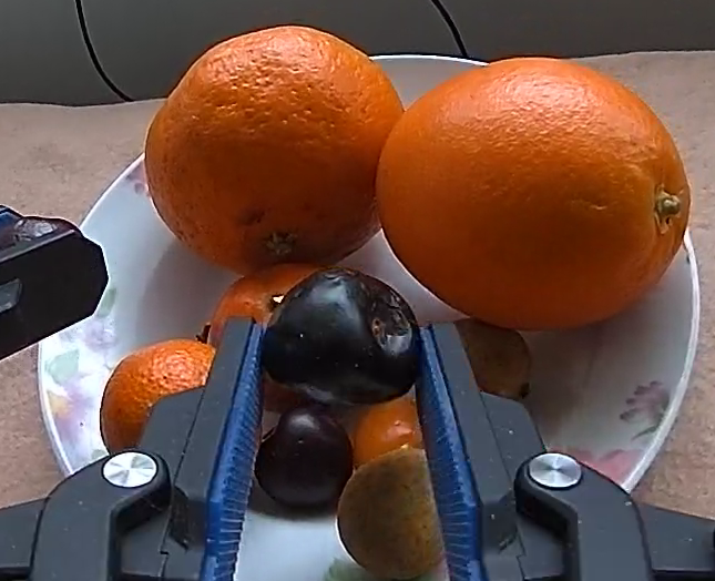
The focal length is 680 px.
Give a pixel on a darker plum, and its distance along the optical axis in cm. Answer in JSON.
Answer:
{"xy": [344, 336], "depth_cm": 11.2}

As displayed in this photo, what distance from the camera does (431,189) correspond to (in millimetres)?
146

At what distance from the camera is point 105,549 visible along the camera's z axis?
0.070 meters

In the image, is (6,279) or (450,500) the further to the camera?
(6,279)

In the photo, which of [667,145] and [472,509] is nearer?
[472,509]

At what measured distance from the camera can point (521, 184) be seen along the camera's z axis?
0.132 meters

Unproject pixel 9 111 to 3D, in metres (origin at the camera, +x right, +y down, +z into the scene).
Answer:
(-0.180, -0.087, 0.311)

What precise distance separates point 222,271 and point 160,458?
0.443 feet

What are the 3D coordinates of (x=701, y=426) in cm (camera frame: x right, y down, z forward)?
(9.1, 4.0, 16.5)

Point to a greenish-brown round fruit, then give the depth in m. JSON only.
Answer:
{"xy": [391, 517], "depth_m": 0.128}

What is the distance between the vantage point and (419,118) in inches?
6.08

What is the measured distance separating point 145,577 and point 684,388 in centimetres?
11.8

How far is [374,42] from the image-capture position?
0.404 metres

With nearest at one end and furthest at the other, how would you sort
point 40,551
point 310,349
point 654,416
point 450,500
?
point 40,551 < point 450,500 < point 310,349 < point 654,416

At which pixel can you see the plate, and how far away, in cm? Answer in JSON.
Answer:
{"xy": [668, 411], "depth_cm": 13.7}

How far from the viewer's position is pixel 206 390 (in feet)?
0.332

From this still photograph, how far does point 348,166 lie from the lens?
6.67 inches

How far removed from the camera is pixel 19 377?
215 mm

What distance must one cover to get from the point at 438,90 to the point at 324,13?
0.267 m

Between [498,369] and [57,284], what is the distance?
0.327 ft
